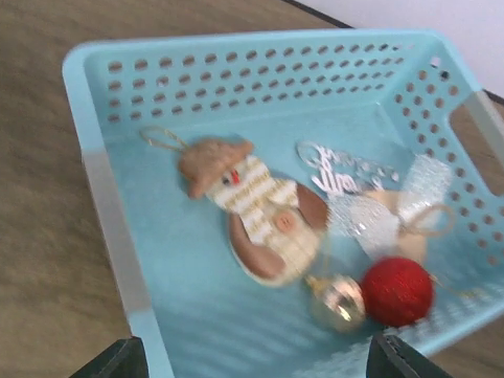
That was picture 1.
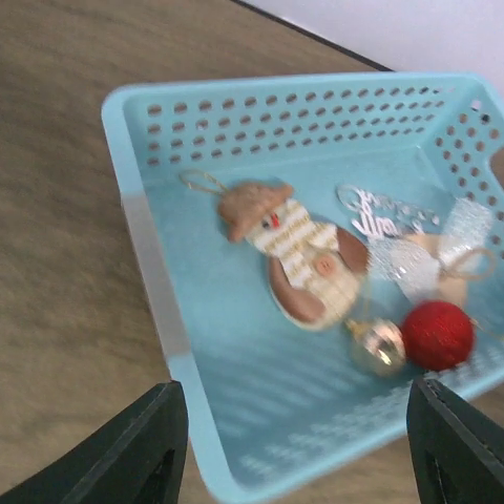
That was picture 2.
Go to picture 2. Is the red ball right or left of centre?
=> Right
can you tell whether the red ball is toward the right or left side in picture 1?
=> Right
